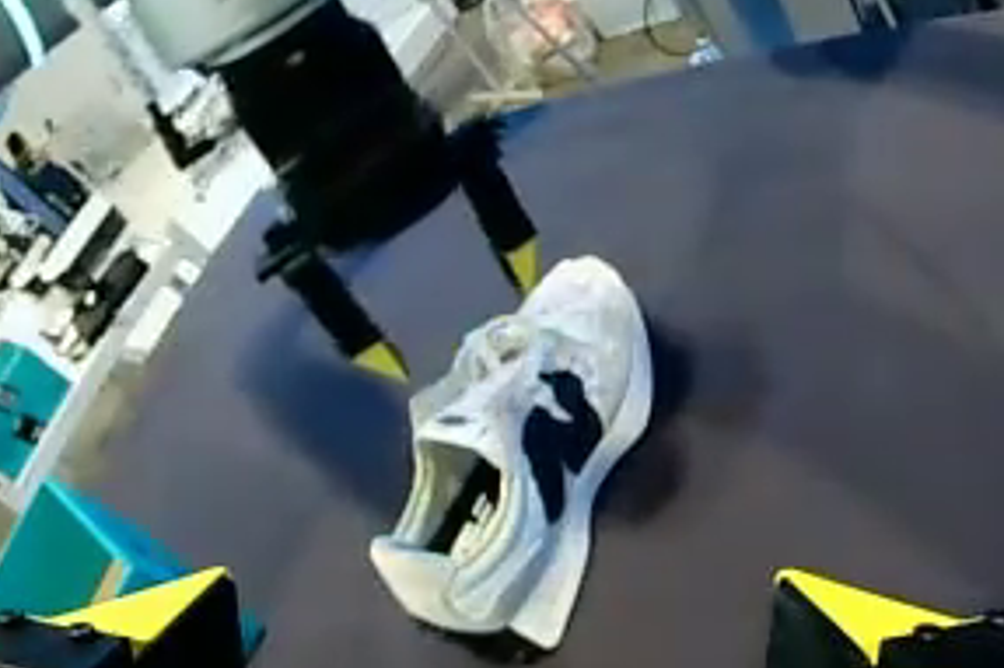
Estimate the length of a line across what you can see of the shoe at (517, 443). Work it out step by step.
Real size ≈ 13.0 cm
Edge pixels: (415, 403), (603, 477)
Size in the image = √((603 - 415)² + (477 - 403)²) = 202 px
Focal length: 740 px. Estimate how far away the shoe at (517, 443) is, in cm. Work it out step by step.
Distance from the camera = focal length × real size / size in the image = 740 × 13.0 / 202 = 47.6 cm
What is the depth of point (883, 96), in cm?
53.9
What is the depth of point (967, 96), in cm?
48.5
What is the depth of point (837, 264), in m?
0.47
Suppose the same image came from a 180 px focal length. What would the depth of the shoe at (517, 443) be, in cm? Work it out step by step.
Distance from the camera = focal length × real size / size in the image = 180 × 13.0 / 202 = 11.6 cm
